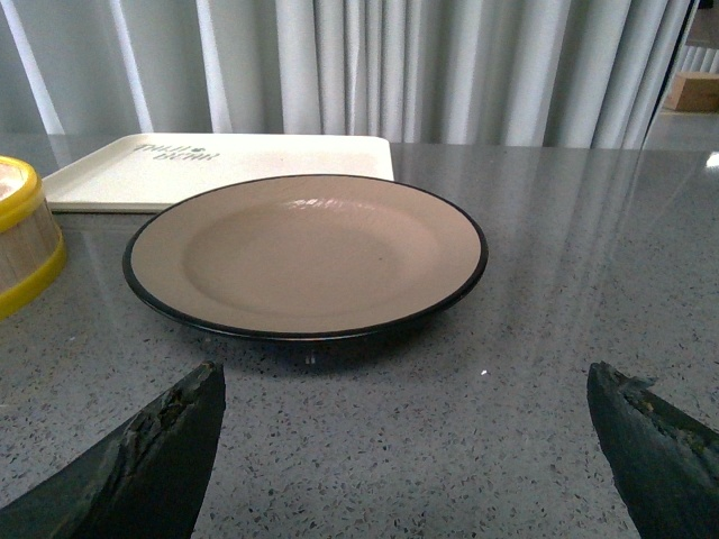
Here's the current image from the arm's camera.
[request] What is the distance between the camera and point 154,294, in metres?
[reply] 0.228 metres
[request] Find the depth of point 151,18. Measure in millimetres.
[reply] 634 millimetres
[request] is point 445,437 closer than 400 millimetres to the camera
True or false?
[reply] True
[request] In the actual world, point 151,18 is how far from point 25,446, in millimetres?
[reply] 637 millimetres
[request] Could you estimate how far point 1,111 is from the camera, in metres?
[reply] 0.718 metres
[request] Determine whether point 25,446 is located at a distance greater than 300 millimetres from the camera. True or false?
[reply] False
